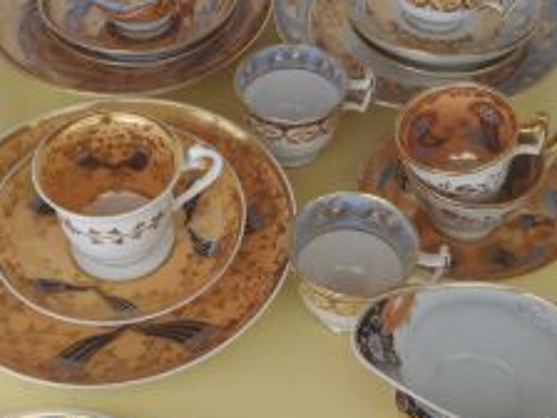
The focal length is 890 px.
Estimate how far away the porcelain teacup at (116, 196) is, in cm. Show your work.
Endpoints: (169, 127), (79, 268)
Physical span ≈ 13.1 cm
Span in pixels = √((169 − 79)² + (268 − 127)²) = 167 px
Distance = focal length × physical span / span in pixels = 890 × 13.1 / 167 = 69.8 cm
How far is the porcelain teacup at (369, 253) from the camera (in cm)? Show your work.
Endpoints: (318, 321), (444, 246)
Physical span ≈ 11.8 cm
Span in pixels = √((444 − 318)² + (321 − 246)²) = 147 px
Distance = focal length × physical span / span in pixels = 890 × 11.8 / 147 = 71.4 cm
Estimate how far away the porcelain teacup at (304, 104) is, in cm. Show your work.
Endpoints: (278, 160), (371, 73)
Physical span ≈ 11.3 cm
Span in pixels = √((371 − 278)² + (160 − 73)²) = 127 px
Distance = focal length × physical span / span in pixels = 890 × 11.3 / 127 = 79.2 cm
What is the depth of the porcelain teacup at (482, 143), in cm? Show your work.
Endpoints: (394, 138), (552, 138)
Physical span ≈ 13.0 cm
Span in pixels = 552 − 394 = 158 px
Distance = focal length × physical span / span in pixels = 890 × 13.0 / 158 = 73.2 cm
